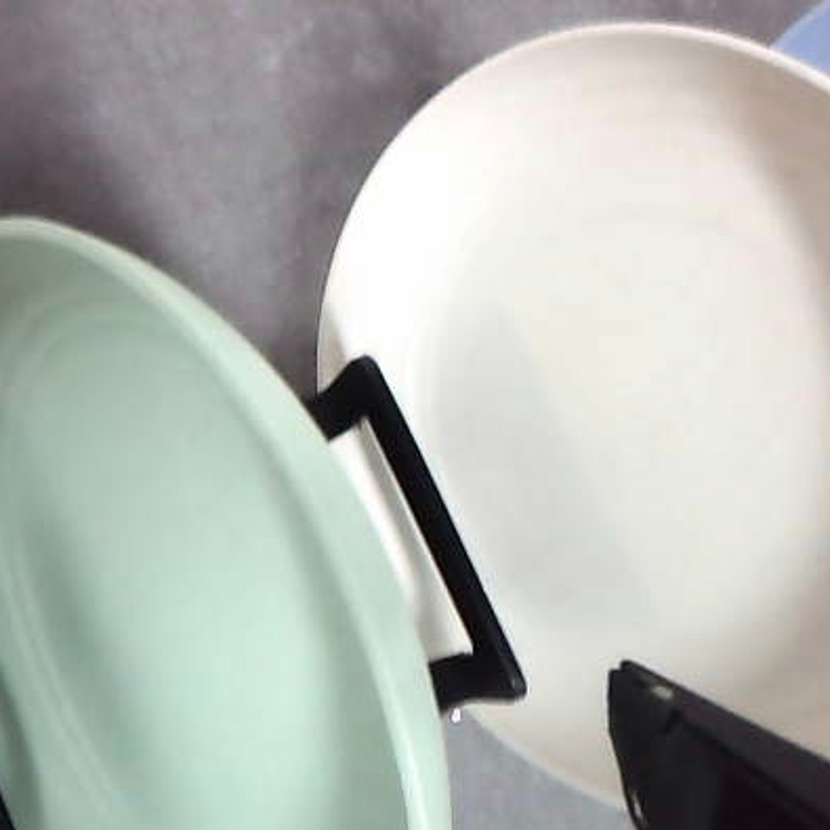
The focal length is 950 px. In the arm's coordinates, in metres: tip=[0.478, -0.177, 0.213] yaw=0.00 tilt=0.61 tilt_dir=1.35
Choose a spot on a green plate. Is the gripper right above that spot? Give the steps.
Green plate: pixel (156, 654)
Going straight down, the gripper lands at: (235, 712)
Error right in the image ≈ -0.019 m
Error up in the image ≈ 0.015 m
Image right, in the arm's axes = (cos(yaw), sin(yaw)) = (cos(0.00), sin(0.00)) = (1.000, 0.000)
Image up, in the arm's axes = (-sin(yaw), cos(yaw)) = (0.000, 1.000)
Move = error right * image right + error up * image up = -0.019 * (1.000, 0.000) + 0.015 * (0.000, 1.000) = (-0.019, 0.015) m
New position = tip + move = (0.478, -0.177) + (-0.019, 0.015) = (0.459, -0.162) m
Distance to move = sqrt((-0.019)^2 + 0.015^2) = 0.024 m
Lined up (within 0.02 m)? 0.024 >= 0.02, so no
